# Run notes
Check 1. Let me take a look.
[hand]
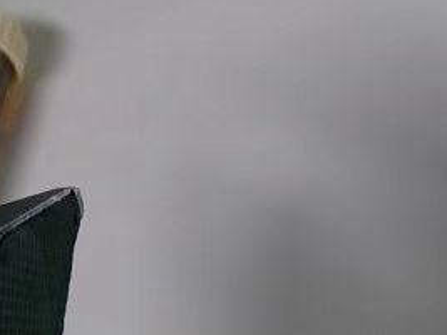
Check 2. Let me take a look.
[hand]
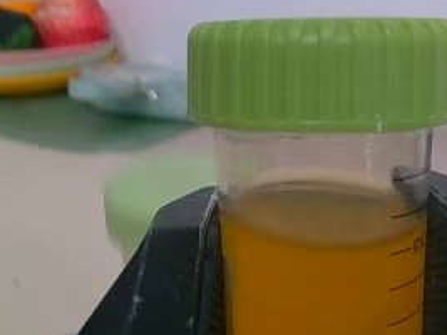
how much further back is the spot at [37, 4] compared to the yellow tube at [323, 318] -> 66.4cm
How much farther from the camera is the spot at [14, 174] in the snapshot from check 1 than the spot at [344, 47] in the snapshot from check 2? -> 12.5cm
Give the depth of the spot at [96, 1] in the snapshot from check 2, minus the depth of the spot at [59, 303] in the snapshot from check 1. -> 62.7cm
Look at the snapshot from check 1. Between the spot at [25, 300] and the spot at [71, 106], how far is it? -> 13.3cm
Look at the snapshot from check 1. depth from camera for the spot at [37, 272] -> 8.3cm
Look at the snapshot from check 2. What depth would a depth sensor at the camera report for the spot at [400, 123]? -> 7.2cm
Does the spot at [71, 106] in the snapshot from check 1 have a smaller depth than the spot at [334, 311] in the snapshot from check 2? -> nope
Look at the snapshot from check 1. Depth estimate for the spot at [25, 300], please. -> 7.8cm
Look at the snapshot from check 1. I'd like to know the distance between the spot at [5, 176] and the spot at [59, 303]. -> 11.2cm
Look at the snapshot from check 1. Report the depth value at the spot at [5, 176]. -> 19.4cm
